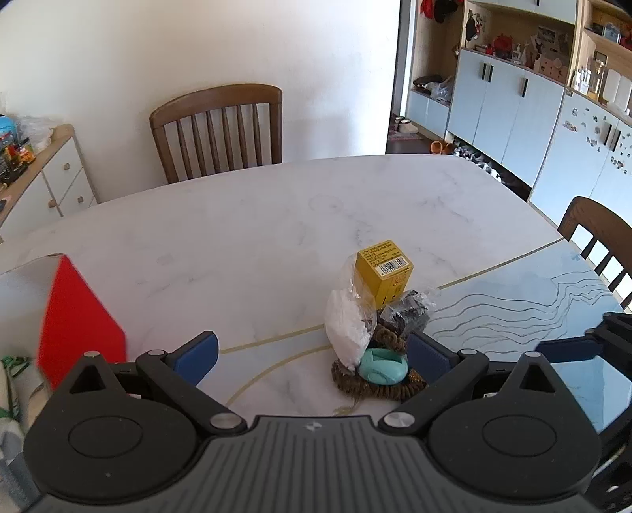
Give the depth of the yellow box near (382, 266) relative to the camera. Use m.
Roughly 0.206 m.
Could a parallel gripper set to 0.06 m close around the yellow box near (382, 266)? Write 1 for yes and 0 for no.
1
